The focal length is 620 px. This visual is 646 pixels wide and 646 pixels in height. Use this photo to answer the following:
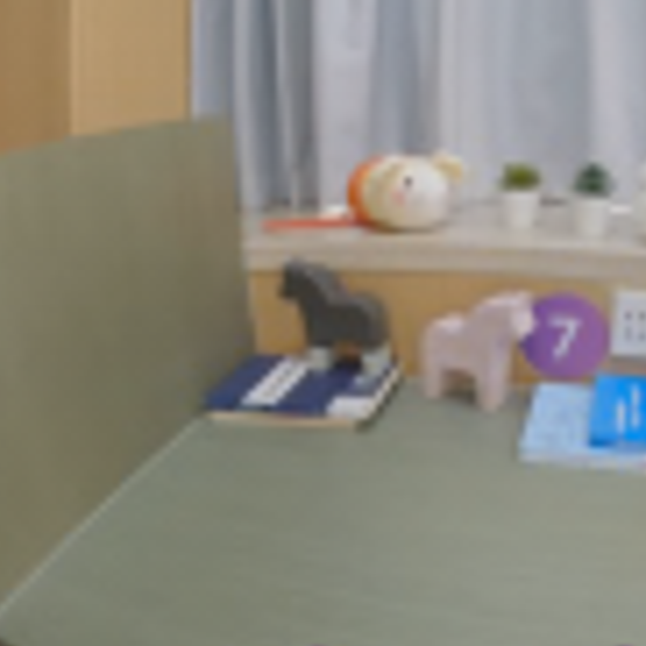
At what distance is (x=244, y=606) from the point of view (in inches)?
18.87

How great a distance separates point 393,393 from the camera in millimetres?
826

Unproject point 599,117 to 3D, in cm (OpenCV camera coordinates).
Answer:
(46.4, -38.2, 98.1)

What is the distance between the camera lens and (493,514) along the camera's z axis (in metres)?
0.547

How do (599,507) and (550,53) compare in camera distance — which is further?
(550,53)

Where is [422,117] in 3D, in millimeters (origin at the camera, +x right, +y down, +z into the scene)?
(169, -390, 1115)

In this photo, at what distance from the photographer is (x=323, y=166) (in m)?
1.162

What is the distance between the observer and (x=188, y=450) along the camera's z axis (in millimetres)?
755

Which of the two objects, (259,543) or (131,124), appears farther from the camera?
(131,124)

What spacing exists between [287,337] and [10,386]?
468mm

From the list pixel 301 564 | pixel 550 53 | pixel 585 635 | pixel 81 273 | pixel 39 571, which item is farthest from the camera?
pixel 550 53

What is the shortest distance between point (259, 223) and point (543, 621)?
0.874m

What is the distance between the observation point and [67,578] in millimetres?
543

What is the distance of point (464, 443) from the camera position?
0.677 metres

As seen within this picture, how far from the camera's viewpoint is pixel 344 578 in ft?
1.627

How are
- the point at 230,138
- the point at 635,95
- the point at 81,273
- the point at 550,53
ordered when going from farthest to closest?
1. the point at 550,53
2. the point at 635,95
3. the point at 230,138
4. the point at 81,273

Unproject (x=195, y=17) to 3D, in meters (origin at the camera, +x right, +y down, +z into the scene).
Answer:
(-0.310, -0.669, 1.221)

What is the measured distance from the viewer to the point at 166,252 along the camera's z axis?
76.8cm

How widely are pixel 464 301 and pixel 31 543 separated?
598mm

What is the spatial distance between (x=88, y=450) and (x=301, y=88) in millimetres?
877

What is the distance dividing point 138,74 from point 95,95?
120 millimetres

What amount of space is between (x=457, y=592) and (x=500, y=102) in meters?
0.988

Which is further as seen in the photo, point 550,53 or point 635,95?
point 550,53
